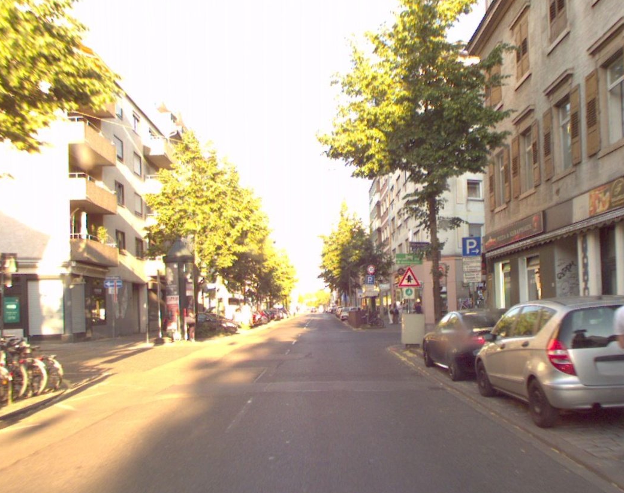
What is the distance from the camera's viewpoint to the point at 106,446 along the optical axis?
6.53 metres

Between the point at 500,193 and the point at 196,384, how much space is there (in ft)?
51.8

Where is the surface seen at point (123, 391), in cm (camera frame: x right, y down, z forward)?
(-373, 285, 1125)

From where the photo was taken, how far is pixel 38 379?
12.3 metres

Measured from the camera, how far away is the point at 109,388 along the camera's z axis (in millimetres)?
12046

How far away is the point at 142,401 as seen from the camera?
9962mm

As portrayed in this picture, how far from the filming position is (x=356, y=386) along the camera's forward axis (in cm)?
1114

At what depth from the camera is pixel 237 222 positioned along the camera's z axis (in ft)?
107

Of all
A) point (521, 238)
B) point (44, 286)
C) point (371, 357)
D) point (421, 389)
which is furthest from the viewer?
point (44, 286)

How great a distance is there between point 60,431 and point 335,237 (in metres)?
61.2

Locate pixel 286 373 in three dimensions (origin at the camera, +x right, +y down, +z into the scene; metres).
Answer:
(-0.60, 3.00, 13.59)

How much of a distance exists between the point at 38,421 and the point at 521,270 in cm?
1662

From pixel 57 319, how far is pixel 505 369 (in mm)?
25276

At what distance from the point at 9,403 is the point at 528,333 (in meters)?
8.72

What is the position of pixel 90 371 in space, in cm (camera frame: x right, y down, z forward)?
(-605, 340, 1560)

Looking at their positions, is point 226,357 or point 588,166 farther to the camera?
point 226,357

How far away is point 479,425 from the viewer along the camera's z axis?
734 cm

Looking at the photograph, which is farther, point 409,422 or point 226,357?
point 226,357

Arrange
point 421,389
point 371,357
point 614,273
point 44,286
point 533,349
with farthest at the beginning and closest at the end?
1. point 44,286
2. point 371,357
3. point 614,273
4. point 421,389
5. point 533,349

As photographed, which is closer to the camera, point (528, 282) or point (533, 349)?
point (533, 349)

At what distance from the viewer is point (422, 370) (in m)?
14.2

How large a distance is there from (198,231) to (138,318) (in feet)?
32.9

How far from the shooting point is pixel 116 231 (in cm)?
3569
